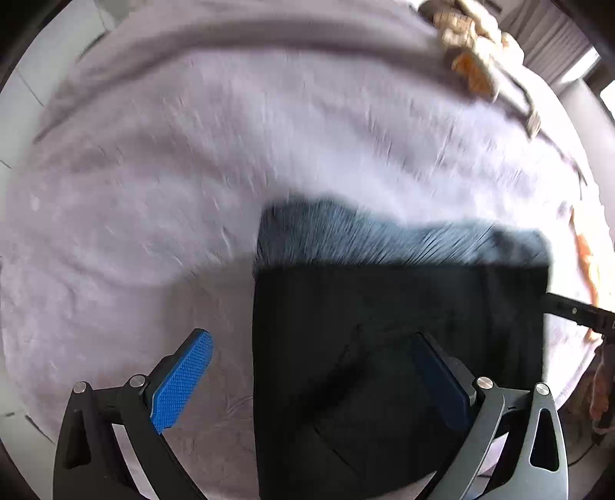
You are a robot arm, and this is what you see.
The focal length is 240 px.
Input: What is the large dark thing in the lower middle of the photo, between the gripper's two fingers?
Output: A piece of black fabric, likely clothing
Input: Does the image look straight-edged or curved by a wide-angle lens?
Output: Curved by a wide-angle lens
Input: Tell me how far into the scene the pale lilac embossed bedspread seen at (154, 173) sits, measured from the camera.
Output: 18.2 cm.
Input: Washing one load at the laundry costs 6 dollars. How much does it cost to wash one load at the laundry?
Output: Washing one load costs 6 dollars.
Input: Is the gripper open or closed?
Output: Open
